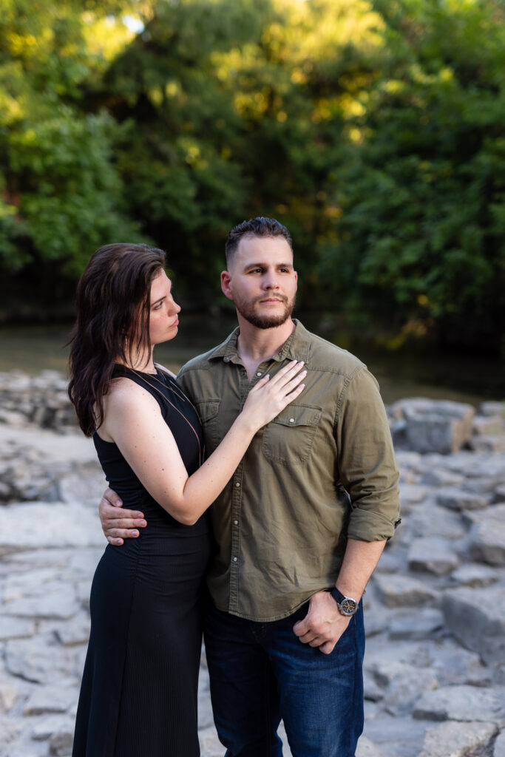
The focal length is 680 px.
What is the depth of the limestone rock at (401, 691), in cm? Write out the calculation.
Endpoints: (374, 679), (437, 679)
Real size ≈ 34.3 cm
Size in the image = 437 - 374 = 63 px
Distance = focal length × real size / size in the image = 680 × 34.3 / 63 = 370.2 cm
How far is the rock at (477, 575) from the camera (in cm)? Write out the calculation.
Endpoints: (451, 572), (499, 578)
Real size ≈ 33.7 cm
Size in the image = √((499 - 451)² + (578 - 572)²) = 48 px
Distance = focal length × real size / size in the image = 680 × 33.7 / 48 = 477.4 cm
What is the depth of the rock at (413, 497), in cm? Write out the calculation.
Endpoints: (403, 483), (403, 514)
Real size ≈ 30.0 cm
Size in the image = 514 - 483 = 31 px
Distance = focal length × real size / size in the image = 680 × 30.0 / 31 = 658.1 cm
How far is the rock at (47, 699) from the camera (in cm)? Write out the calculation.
Endpoints: (26, 701), (77, 698)
Real size ≈ 27.6 cm
Size in the image = √((77 - 26)² + (701 - 698)²) = 51 px
Distance = focal length × real size / size in the image = 680 × 27.6 / 51 = 368.0 cm
